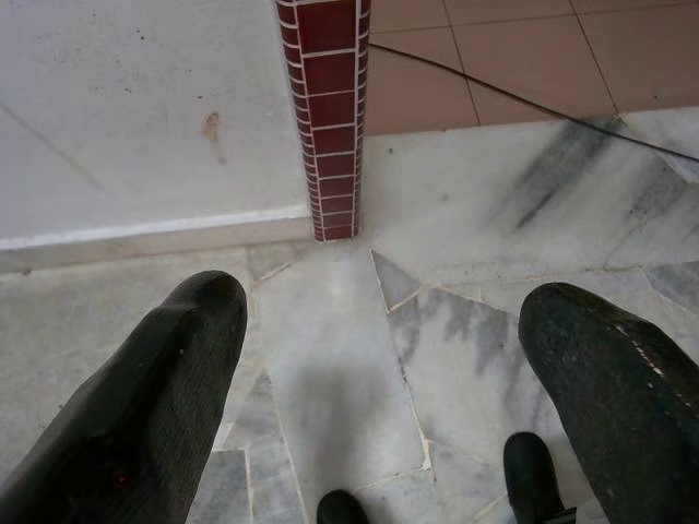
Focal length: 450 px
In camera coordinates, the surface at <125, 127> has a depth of 48.2 centimetres.
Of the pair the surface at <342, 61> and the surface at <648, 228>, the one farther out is the surface at <648, 228>.
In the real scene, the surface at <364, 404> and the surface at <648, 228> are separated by 60.2 centimetres, point to point.
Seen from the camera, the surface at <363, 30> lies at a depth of 36.3 centimetres.
